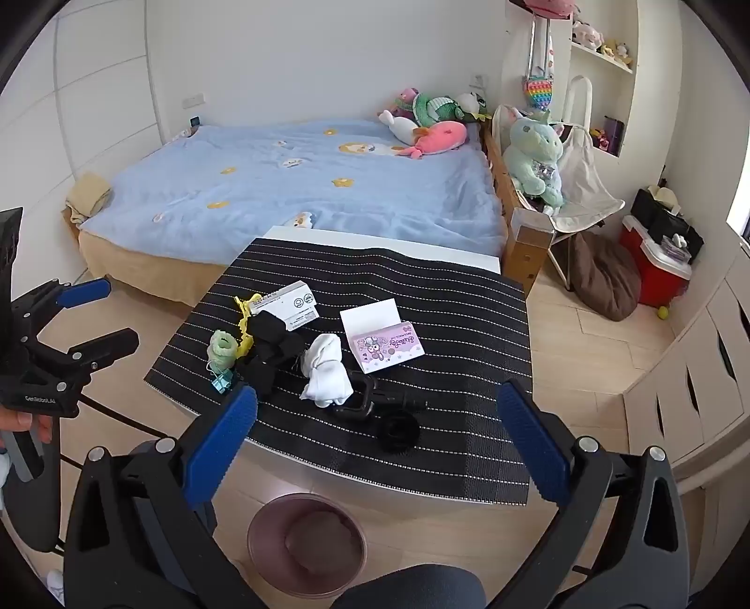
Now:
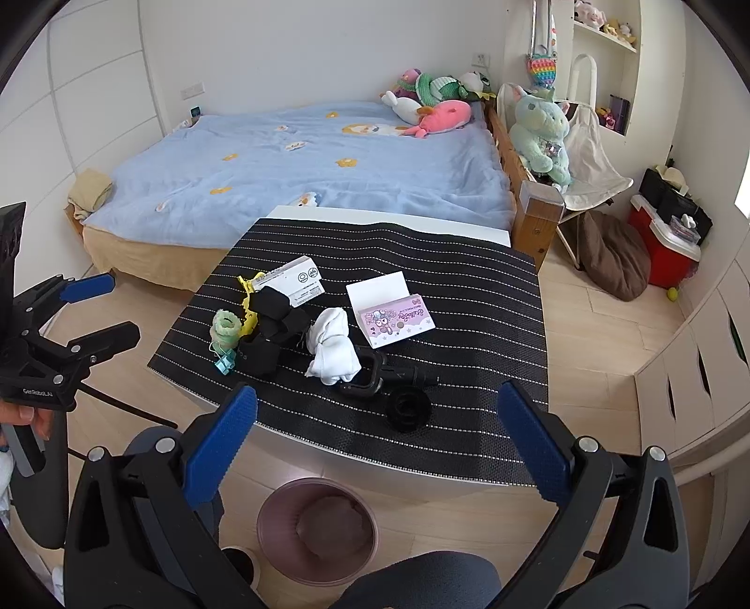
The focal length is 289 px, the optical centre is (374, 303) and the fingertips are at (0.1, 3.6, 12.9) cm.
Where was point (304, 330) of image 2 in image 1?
[299, 354]
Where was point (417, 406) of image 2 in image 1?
[407, 429]
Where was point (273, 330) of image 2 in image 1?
[269, 353]
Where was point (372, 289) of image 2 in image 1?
[365, 316]
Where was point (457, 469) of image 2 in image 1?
[444, 488]
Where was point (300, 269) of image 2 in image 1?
[296, 295]
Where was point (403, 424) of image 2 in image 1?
[393, 446]
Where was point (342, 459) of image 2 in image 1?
[333, 477]
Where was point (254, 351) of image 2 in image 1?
[250, 372]
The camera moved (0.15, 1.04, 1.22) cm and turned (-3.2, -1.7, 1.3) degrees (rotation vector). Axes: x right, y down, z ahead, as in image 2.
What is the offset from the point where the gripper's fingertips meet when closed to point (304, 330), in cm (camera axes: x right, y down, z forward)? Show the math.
Match in image 1: (299, 354)
Lens distortion: small
Corrected for the turn = (299, 354) rotated by (3.2, 1.7, -1.3) degrees = (310, 339)
Parallax in y = 339 − 330 = 9 px, too small to triangulate
Depth ≈ 26.4 cm
Right of the camera = (x − centre x) × depth / focal length = (304 − 374) × 26.4 / 289 = -6.4 cm
Down from the camera = (y − centre y) × depth / focal length = (330 − 303) × 26.4 / 289 = 2.5 cm
Offset = (right, down, depth) − fingertips = (-6.4, 2.5, 26.4) − (0.1, 3.6, 12.9) = (-6.5, -1.1, 13.5) cm
Between the fingers? no
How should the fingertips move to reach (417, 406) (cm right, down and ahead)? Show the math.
Match in image 1: (407, 429)
Lens distortion: small
Corrected for the turn = (407, 429) rotated by (3.2, 1.7, -1.3) degrees = (418, 410)
Parallax in y = 410 − 406 = 4 px, too small to triangulate
Depth ≈ 21.7 cm
Right of the camera ≈ 3.4 cm
Down from the camera ≈ 8.2 cm
Offset = (right, down, depth) − fingertips = (3.4, 8.2, 21.7) − (0.1, 3.6, 12.9) = (3.3, 4.6, 8.8) cm
Between the fingers? no
